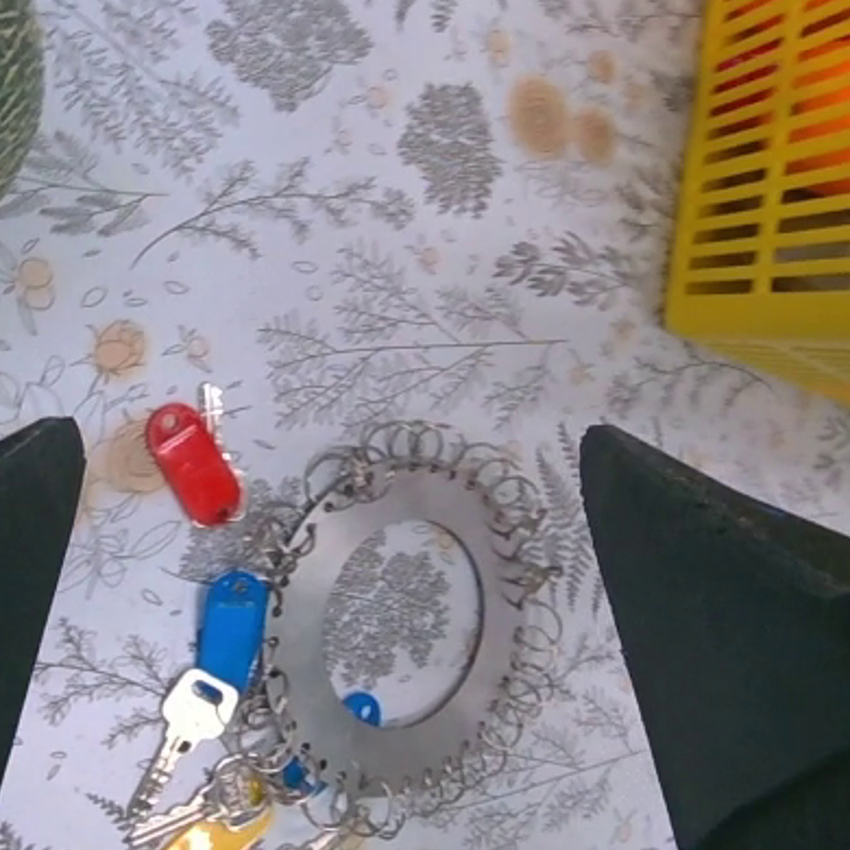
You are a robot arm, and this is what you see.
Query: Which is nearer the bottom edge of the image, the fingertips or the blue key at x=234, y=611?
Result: The blue key at x=234, y=611
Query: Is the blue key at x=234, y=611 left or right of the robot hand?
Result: Left
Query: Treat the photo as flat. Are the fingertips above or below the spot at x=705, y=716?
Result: Above
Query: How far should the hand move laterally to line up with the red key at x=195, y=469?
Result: Left by 0.050m
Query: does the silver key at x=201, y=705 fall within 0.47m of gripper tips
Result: Yes
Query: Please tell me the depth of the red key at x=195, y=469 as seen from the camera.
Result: Around 0.310m
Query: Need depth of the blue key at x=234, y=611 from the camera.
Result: Around 0.312m
